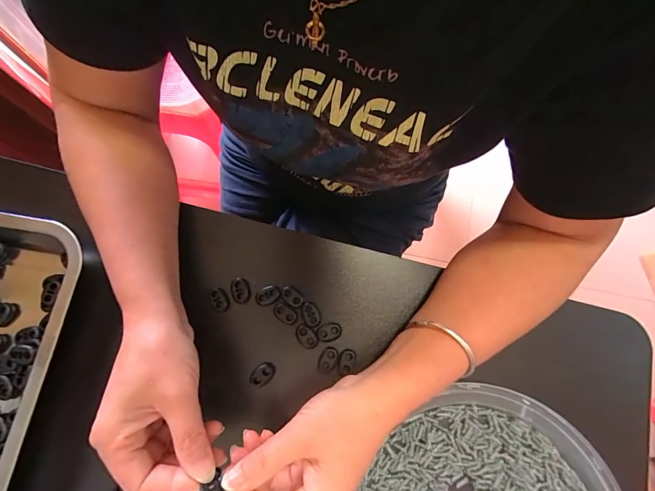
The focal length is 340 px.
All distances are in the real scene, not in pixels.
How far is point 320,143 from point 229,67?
0.084m

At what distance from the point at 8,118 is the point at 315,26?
105.5 cm

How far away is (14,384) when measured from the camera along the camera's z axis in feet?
0.911

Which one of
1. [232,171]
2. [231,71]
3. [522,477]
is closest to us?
[231,71]

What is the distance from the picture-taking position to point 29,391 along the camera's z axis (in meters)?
0.246

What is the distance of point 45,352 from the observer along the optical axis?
0.253 metres

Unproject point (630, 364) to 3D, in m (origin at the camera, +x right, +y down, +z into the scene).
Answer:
(0.272, 0.106, 0.301)

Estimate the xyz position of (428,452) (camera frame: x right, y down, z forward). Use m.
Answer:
(0.082, 0.169, 0.273)

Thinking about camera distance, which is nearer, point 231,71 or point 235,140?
point 231,71

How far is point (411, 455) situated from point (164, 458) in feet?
0.607

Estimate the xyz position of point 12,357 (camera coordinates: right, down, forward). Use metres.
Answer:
(-0.261, 0.093, 0.278)

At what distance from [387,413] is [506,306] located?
11.8cm

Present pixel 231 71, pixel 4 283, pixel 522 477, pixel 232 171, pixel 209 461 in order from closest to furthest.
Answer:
1. pixel 209 461
2. pixel 231 71
3. pixel 522 477
4. pixel 4 283
5. pixel 232 171

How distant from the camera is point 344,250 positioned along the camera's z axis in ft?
1.461

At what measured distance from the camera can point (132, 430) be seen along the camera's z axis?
7.97 inches

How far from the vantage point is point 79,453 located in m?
0.318

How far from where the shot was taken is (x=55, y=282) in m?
0.290

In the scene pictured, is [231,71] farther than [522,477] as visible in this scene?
No

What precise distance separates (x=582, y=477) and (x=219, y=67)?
424mm

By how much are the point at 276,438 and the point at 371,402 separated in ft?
0.210

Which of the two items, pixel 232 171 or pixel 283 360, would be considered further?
pixel 232 171

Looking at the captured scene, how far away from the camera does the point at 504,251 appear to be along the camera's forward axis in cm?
27.4

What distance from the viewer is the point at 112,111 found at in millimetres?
290
